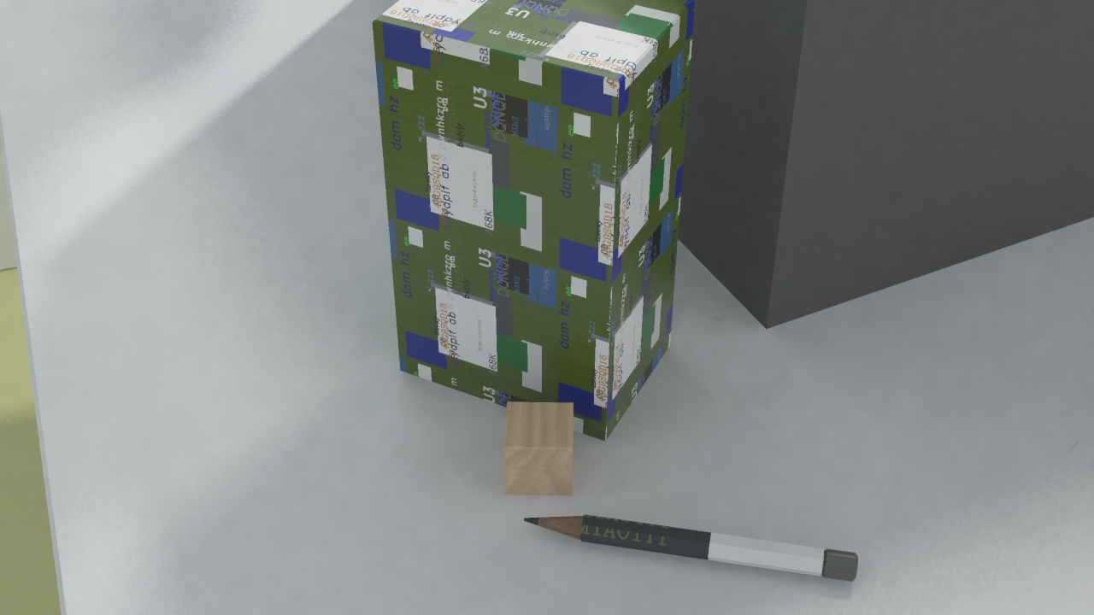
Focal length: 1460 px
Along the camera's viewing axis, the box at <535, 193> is 506 millimeters out.
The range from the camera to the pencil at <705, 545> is 510 millimeters.
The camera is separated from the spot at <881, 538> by 525 millimeters.
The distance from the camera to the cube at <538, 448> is 525 millimeters.
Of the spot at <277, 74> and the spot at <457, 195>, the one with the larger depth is the spot at <277, 74>.
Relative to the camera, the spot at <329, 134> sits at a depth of 736 millimeters.
